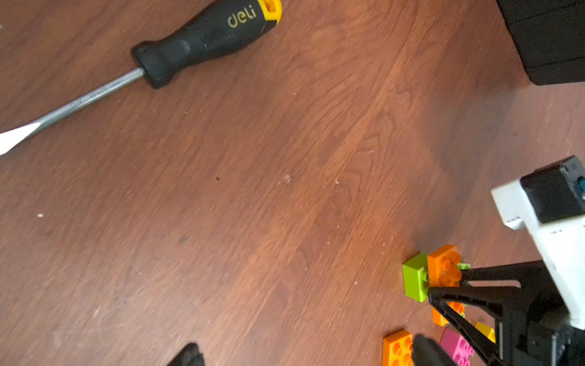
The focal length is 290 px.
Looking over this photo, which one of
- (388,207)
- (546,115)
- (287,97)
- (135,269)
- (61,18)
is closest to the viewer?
(61,18)

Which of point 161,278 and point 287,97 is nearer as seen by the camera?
point 161,278

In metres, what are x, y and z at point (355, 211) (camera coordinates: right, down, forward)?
(0.055, 0.023, 0.252)

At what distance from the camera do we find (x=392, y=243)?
0.277m

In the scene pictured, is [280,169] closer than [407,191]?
Yes

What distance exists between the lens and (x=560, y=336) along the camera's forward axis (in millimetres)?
180

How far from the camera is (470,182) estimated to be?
331 mm

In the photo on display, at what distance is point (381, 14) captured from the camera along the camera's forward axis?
250 mm

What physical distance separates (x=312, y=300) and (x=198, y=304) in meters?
0.090

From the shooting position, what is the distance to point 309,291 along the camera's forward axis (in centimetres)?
23.7

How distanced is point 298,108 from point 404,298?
0.676ft

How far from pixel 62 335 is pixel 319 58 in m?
0.224

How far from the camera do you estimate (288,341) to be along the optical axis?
232 mm

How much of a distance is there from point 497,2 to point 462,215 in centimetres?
24.2

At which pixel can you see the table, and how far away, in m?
[262, 208], 0.212 m

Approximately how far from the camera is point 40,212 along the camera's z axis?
15.6cm

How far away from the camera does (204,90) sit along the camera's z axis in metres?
0.186

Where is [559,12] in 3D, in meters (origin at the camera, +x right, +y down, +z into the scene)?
(0.292, -0.174, 0.299)
